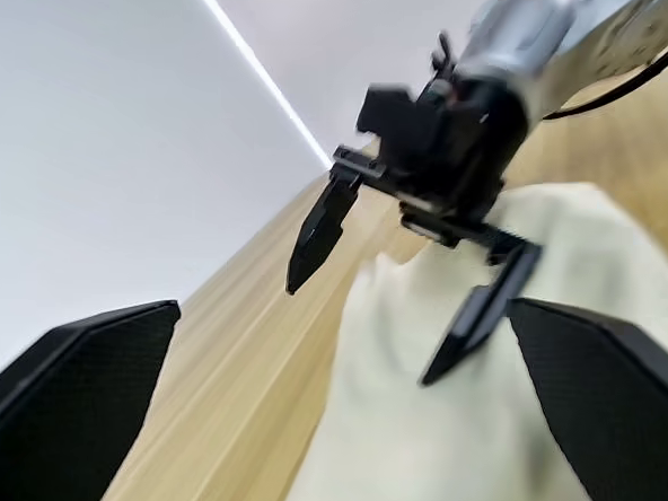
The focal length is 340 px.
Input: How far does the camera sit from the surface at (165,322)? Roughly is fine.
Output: 9 centimetres
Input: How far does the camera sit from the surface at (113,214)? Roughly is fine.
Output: 67 centimetres
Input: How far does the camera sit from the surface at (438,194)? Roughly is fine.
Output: 19 centimetres
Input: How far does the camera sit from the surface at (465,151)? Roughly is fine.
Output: 18 centimetres
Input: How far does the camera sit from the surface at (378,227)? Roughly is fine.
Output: 41 centimetres
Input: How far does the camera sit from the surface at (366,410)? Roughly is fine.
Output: 20 centimetres
